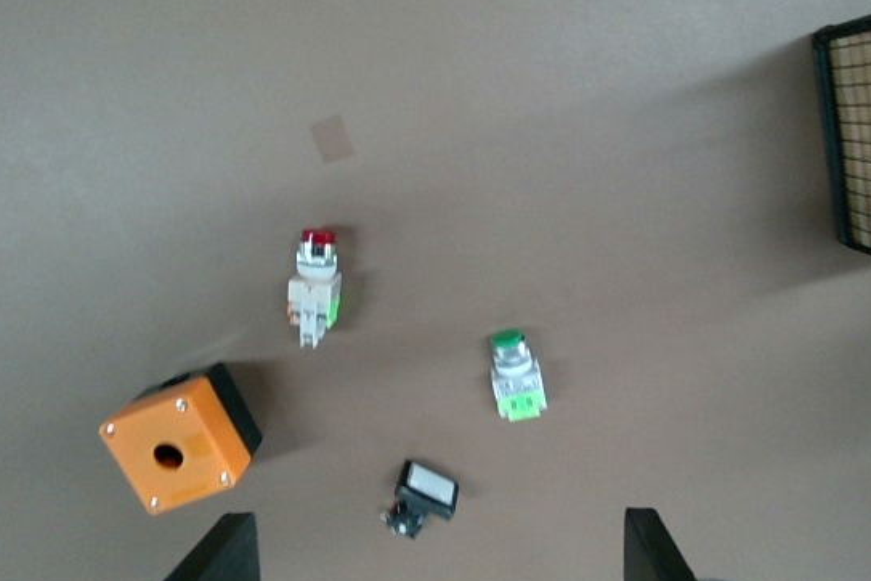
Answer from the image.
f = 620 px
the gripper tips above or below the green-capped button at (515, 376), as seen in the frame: below
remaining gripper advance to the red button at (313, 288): 10.9 inches
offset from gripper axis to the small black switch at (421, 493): left by 1.6 inches; down by 5.0 inches
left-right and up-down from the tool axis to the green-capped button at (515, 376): right by 1.3 inches; down by 1.2 inches
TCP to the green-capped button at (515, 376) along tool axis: 11.9 inches
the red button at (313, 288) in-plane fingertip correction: left by 4.4 inches; up by 1.5 inches
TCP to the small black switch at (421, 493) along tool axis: 12.4 inches
